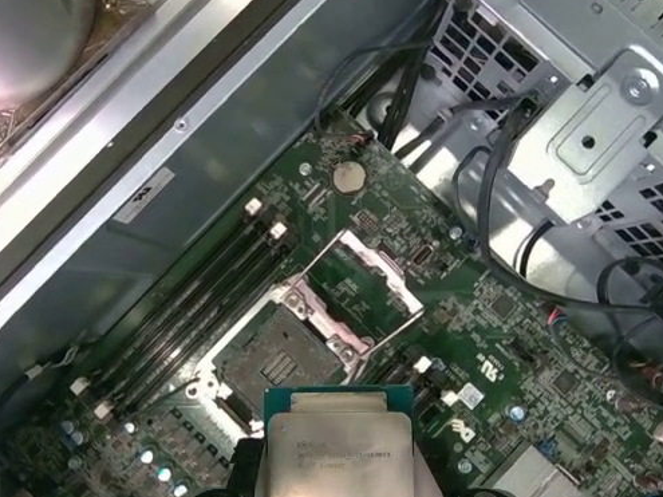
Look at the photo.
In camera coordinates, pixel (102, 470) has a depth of thirty-one centimetres.
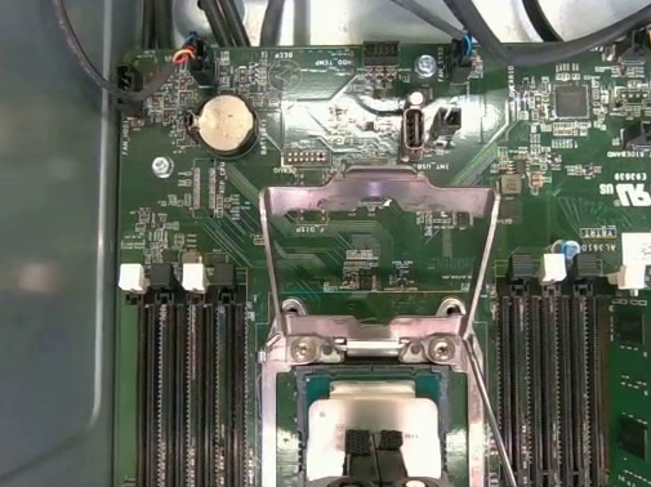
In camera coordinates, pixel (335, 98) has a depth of eighteen centimetres.
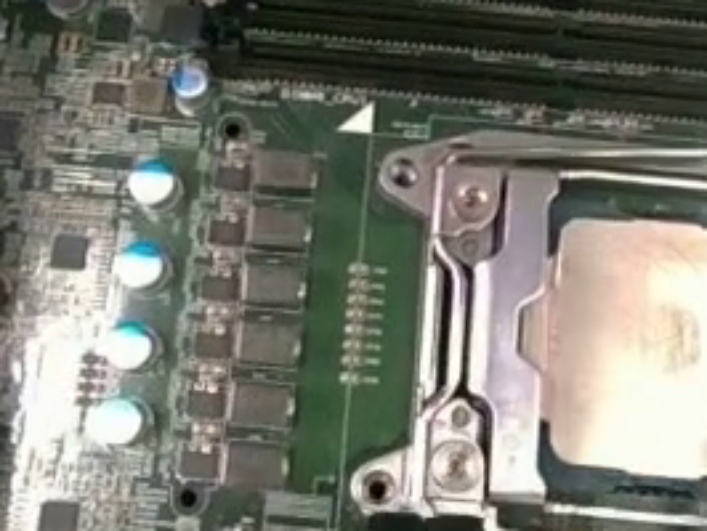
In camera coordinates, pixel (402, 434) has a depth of nineteen centimetres.
